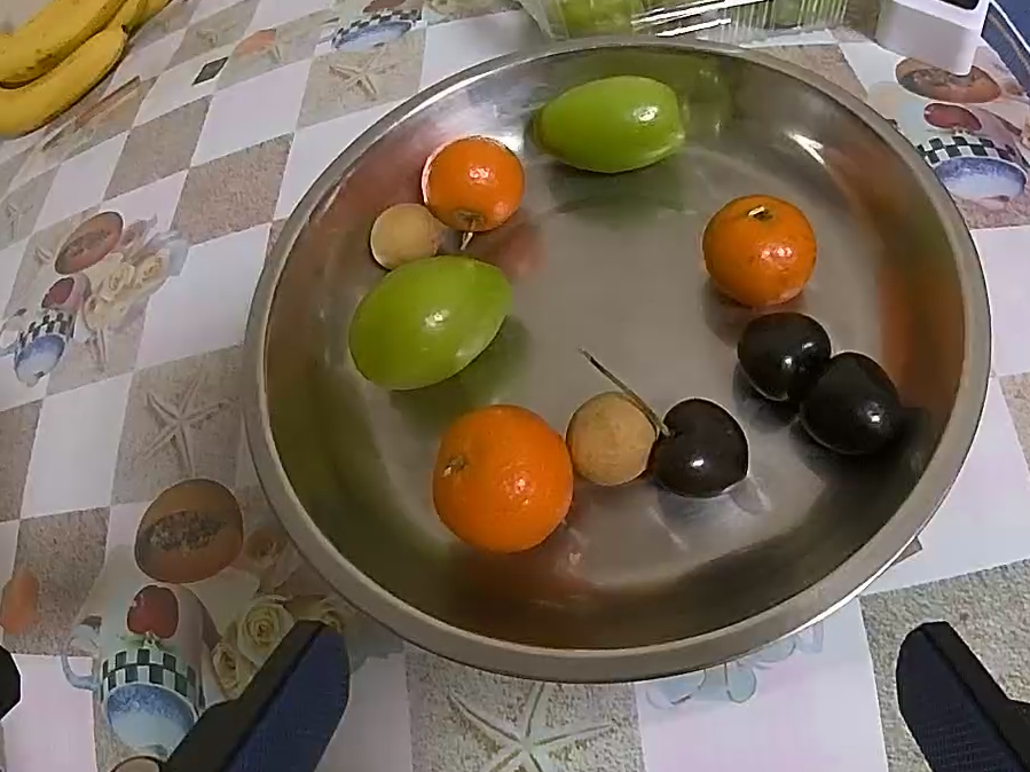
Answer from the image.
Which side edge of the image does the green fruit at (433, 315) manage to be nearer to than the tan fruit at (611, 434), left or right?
left
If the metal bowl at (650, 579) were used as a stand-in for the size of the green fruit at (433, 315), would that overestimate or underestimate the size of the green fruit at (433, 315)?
overestimate
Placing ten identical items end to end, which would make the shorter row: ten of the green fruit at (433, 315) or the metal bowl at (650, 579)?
the green fruit
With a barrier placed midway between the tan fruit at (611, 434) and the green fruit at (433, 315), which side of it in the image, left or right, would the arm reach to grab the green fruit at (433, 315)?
left
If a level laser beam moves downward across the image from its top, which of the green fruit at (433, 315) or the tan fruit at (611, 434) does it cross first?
the green fruit
